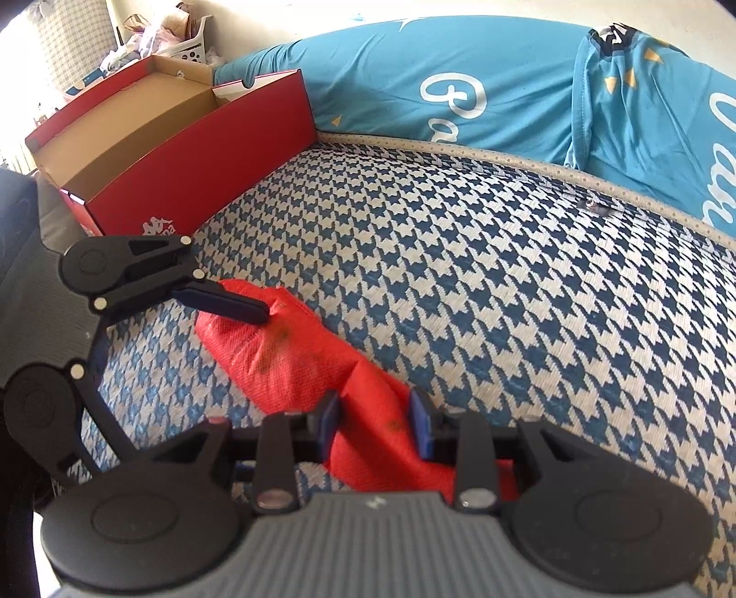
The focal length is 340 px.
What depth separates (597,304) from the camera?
0.19m

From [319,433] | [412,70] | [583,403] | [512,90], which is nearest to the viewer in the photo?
[319,433]

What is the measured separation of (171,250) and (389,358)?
0.492 feet

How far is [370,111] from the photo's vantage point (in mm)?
391

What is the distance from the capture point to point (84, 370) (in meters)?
0.11

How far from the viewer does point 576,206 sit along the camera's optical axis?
259 millimetres

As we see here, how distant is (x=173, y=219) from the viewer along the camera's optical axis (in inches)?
12.59

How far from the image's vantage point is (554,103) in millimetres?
251

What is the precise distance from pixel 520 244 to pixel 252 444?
8.87 inches

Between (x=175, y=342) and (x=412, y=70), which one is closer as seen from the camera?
(x=175, y=342)

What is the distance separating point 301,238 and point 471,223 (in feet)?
0.49

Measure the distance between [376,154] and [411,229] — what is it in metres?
0.19

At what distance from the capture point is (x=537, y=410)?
6.34 inches

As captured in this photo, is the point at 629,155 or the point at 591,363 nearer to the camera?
the point at 591,363

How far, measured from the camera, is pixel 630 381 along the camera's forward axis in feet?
0.50

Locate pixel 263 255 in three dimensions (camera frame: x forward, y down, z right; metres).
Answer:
(0.296, -0.056, -0.103)

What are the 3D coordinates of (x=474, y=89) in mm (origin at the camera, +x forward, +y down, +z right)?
(298, -245, 106)

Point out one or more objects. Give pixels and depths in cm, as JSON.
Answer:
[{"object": "red shopping bag", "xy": [294, 354], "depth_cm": 18.1}]
